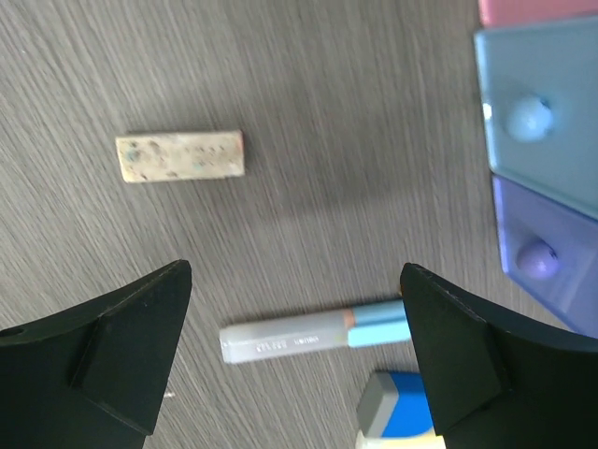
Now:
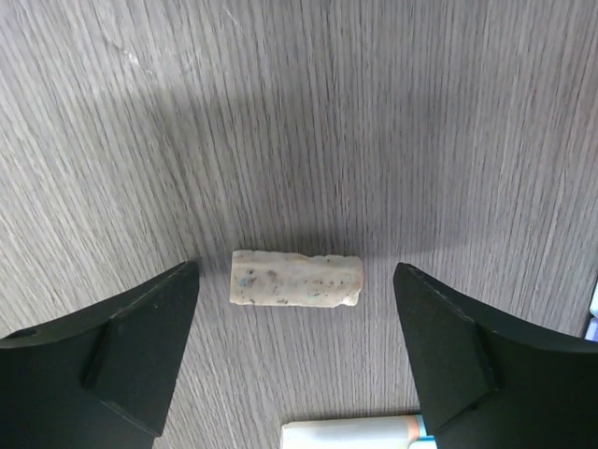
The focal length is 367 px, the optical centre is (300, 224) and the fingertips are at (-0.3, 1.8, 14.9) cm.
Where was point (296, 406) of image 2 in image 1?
[230, 307]
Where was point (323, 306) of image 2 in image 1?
[213, 177]
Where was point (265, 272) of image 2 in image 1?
[147, 143]
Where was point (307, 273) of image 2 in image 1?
[186, 140]
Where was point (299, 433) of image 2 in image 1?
[237, 334]
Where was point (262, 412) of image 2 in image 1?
[198, 319]
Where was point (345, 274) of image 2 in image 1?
[223, 139]
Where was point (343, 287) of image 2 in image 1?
[225, 153]
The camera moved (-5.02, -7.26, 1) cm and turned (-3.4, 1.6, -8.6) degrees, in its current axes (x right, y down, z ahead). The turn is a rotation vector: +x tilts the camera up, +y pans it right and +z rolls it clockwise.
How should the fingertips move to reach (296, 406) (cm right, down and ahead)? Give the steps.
Match in image 1: (230, 307)
Lens distortion: small
Without the rotation = (230, 307) rotated by (3.4, -1.6, 8.6) degrees = (210, 273)
Parallax in y = 273 − 406 = -133 px
Pixels from centre = 273 − 224 = 49 px
Depth = (focal length × move down − pixels from centre × move ahead) ÷ parallax = (367 × (-7.26) − 49 × 1) ÷ (-133) = (-2664.42 − 49) ÷ (-133) = -2713.42 ÷ (-133) = 20.4 cm
Right of the camera = (x − centre x) × depth ÷ focal length = (296 − 300) × 20.4 ÷ 367 = -0.2 cm
Down from the camera = (y − centre y) × depth ÷ focal length = (406 − 224) × 20.4 ÷ 367 = 10.1 cm
From the fingertips = (right, down, depth) − fingertips = (-0.2, 10.1, 20.4) − (-0.3, 1.8, 14.9) = (0.1, 8.3, 5.5) cm
Between the fingers? no
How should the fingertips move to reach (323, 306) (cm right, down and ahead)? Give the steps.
Match in image 1: (213, 177)
Lens distortion: small
Without the rotation = (213, 177) rotated by (3.4, -1.6, 8.6) degrees = (211, 141)
Parallax in y = 141 − 306 = -165 px
Pixels from centre = 141 − 224 = -83 px
Depth = (focal length × move down − pixels from centre × move ahead) ÷ parallax = (367 × (-7.26) − (-83) × 1) ÷ (-165) = (-2664.42 − (-83)) ÷ (-165) = -2581.42 ÷ (-165) = 15.6 cm
Right of the camera = (x − centre x) × depth ÷ focal length = (323 − 300) × 15.6 ÷ 367 = 1.0 cm
Down from the camera = (y − centre y) × depth ÷ focal length = (306 − 224) × 15.6 ÷ 367 = 3.5 cm
From the fingertips = (right, down, depth) − fingertips = (1.0, 3.5, 15.6) − (-0.3, 1.8, 14.9) = (1.3, 1.7, 0.7) cm
Between the fingers? maybe
